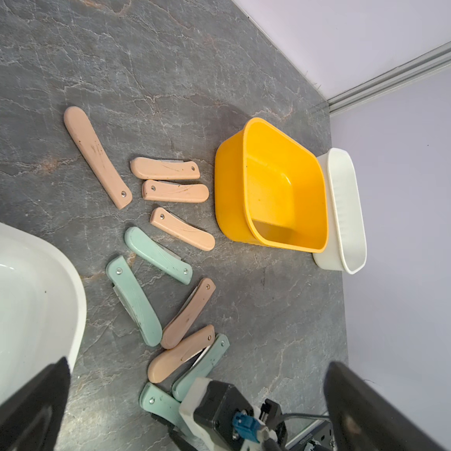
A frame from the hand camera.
fingertip advance needed to reach the yellow box seen at [269, 182] (cm) = 40.2
the yellow box seen at [269, 182] left/right of gripper = right
approach-axis distance from the gripper tips to the teal knife seen at [127, 287] (cm) = 14.9
the teal knife seen at [127, 287] L/R of the fingertips = left
